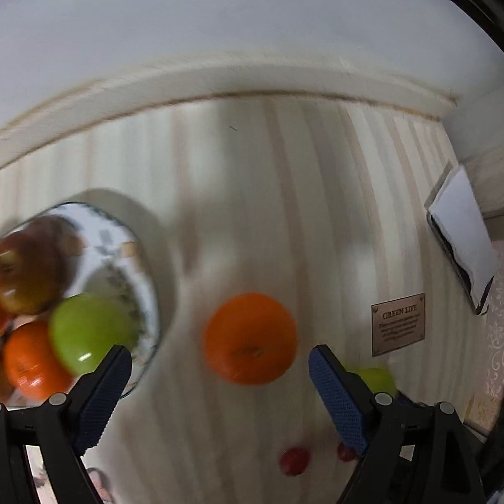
Does the orange at (249,336) measure less than 10 cm from side to side? Yes
Estimate the distance between the camera and the orange at (249,336). Approx. 14.0 cm
How far into the scene is the green fruit at (86,323), counting from the camera? Approx. 13.3 cm
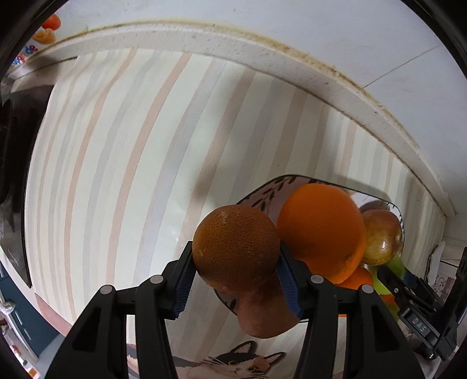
Does the dark brown round fruit at (235,250) measure less than 10 cm from side to side? Yes
Estimate the distance between the camera and the large orange at (320,223). Approx. 11.2 cm
How far into the scene is the dark brown round fruit at (235,250), counting from the camera? Approx. 8.6 cm
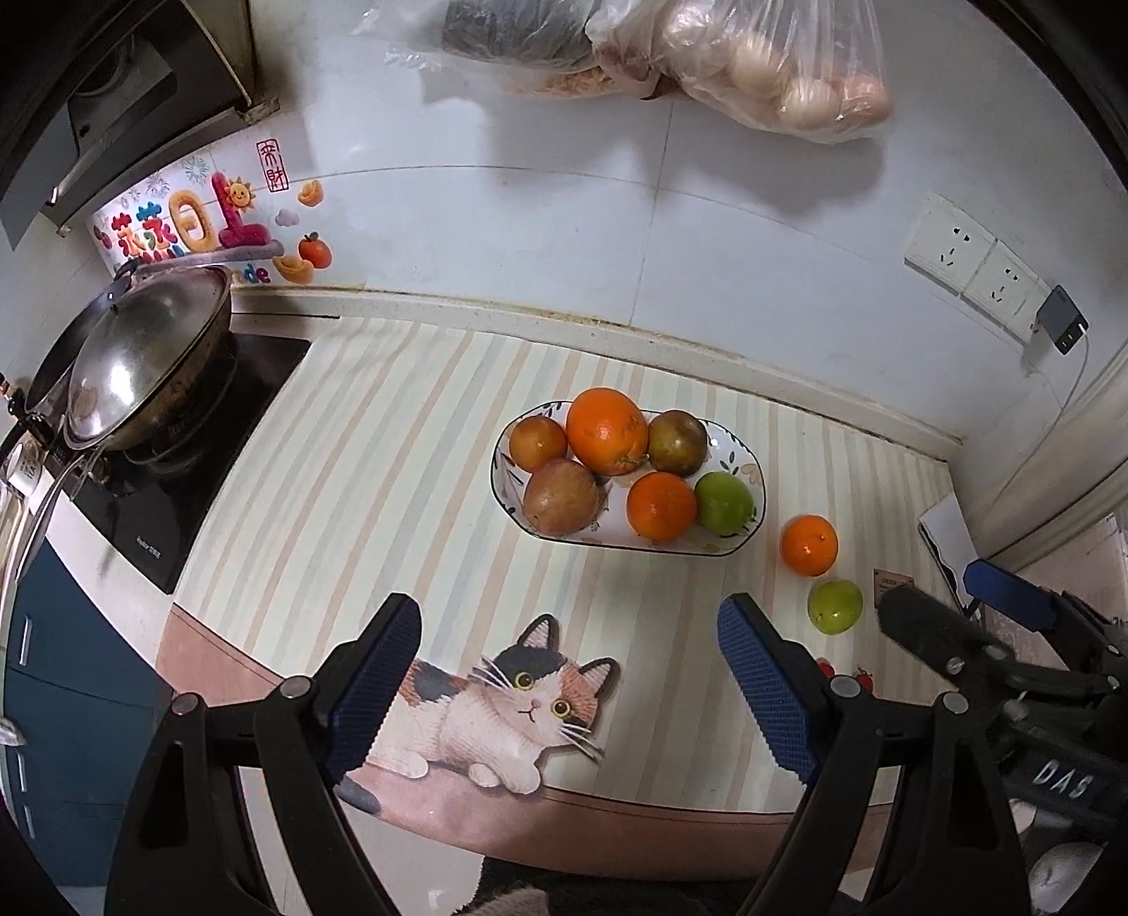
Does the round orange at (608,437) measure less than 4 cm from side to side? No
Estimate the distance between the camera and the green fruit at (726,506). Approx. 37.2 cm
How far into the scene is the round orange at (608,437), counting from the camera? Approx. 37.5 cm
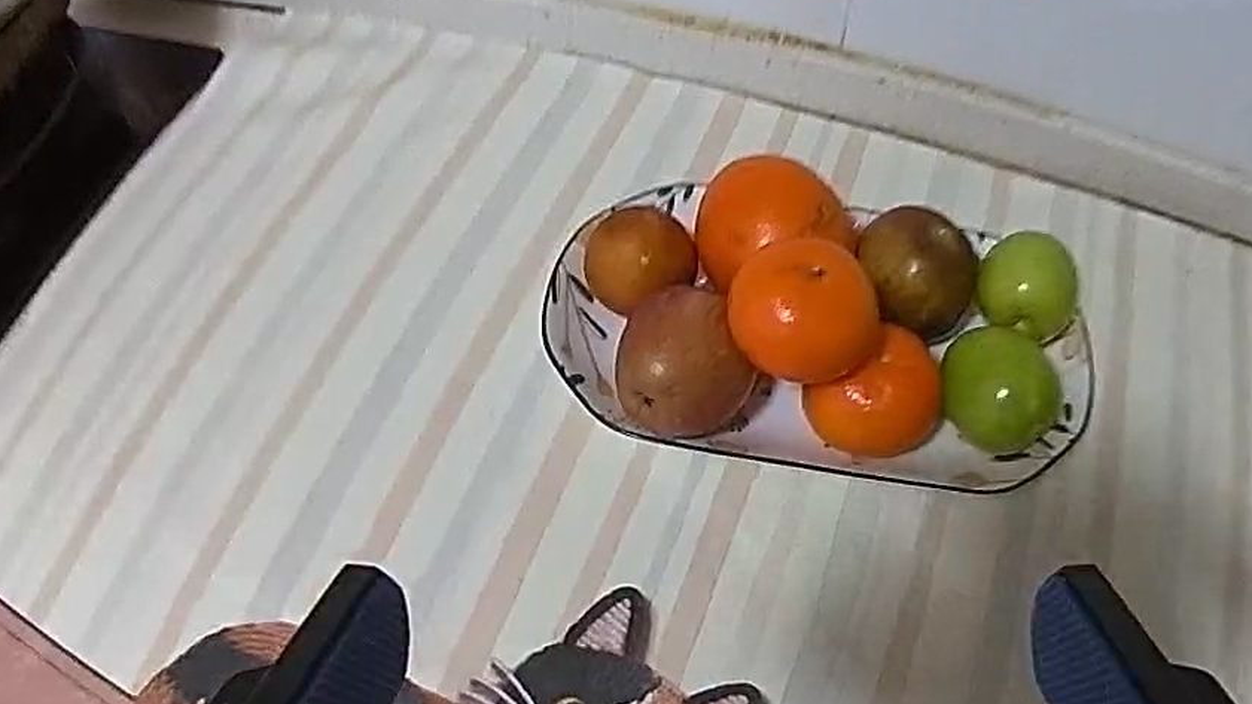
Estimate the distance between the camera and the oval patterned plate. Approx. 44.4 cm
How far into the scene is the round orange at (803,310), counting from the camera? Approx. 36.1 cm
